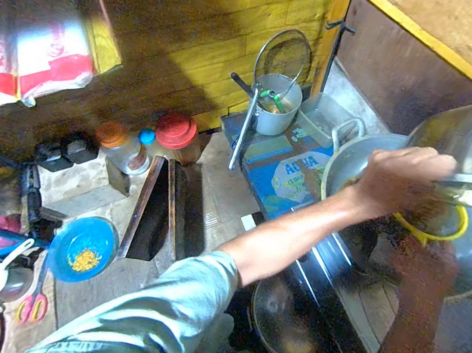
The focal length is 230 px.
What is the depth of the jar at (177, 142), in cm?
84.5
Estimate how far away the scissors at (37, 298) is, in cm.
70.6
